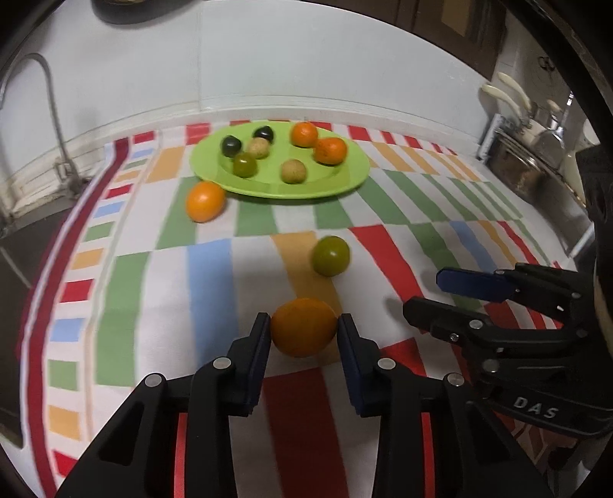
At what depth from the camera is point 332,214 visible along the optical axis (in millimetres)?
218

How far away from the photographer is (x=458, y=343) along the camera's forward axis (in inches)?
3.61

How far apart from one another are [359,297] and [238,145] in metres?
0.227

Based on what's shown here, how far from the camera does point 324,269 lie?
6.35 inches

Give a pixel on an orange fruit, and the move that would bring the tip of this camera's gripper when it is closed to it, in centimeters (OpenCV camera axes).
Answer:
(304, 326), offset (0.0, -0.3, -2.2)

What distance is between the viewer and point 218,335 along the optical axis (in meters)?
0.130

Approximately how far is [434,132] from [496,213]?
0.846 feet

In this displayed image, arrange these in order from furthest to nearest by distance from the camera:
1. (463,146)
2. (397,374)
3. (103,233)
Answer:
(463,146)
(103,233)
(397,374)

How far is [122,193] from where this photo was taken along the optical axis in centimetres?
21.1

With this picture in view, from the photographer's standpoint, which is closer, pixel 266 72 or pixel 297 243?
pixel 297 243

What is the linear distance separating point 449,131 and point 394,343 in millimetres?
573

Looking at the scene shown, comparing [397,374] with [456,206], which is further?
[456,206]

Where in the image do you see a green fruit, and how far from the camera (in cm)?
(330,255), 15.8 cm

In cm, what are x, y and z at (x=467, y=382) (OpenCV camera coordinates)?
(5.8, 4.3, 6.0)

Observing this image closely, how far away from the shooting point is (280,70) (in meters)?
0.288

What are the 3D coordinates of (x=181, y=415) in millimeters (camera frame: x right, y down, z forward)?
(-65, 82, 93)

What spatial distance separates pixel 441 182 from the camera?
0.317 m

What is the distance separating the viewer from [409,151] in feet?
1.259

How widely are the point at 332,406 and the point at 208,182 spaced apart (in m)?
0.192

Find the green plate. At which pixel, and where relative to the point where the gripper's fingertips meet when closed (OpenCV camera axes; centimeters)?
(345, 179), offset (4.4, -12.0, 10.7)
